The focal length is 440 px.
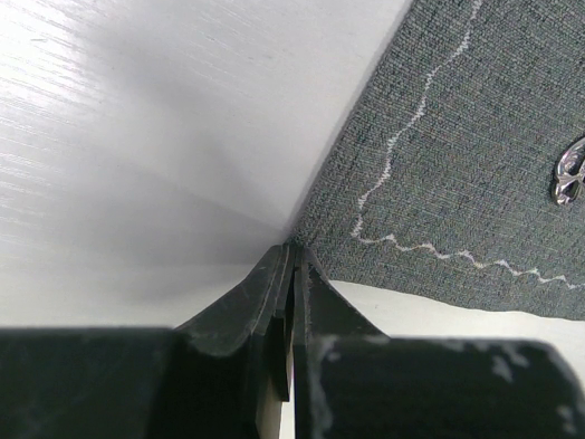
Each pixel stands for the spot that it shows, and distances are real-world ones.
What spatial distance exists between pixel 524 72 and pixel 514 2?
22mm

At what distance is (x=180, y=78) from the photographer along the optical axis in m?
0.11

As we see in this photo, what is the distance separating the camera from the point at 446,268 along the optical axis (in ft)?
0.56

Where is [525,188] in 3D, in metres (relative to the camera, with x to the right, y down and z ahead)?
(0.087, -0.012, 0.159)

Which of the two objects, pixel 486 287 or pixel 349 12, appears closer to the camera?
pixel 349 12

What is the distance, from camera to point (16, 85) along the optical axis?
0.331ft

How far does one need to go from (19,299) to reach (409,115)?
12.8 cm

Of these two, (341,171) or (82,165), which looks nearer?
(82,165)

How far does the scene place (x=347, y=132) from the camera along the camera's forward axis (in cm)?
12.8

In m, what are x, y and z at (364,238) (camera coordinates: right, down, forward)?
(0.025, 0.007, 0.152)

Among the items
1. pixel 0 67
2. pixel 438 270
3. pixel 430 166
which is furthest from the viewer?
pixel 438 270

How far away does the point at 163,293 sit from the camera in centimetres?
14.3

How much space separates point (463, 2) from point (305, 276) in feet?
0.28

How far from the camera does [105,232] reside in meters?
0.13

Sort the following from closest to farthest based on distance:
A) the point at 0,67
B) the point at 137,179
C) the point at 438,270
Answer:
the point at 0,67
the point at 137,179
the point at 438,270

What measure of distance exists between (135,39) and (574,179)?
0.526 feet

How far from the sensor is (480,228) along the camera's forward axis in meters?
0.16

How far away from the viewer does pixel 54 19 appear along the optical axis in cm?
9.6

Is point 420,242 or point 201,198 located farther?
point 420,242

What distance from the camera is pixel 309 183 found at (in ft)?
0.44

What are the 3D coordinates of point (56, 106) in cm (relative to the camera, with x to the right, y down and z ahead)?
(-5.7, -2.7, 10.5)

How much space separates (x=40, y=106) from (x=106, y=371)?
9.3 cm

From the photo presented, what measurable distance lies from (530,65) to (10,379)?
150mm
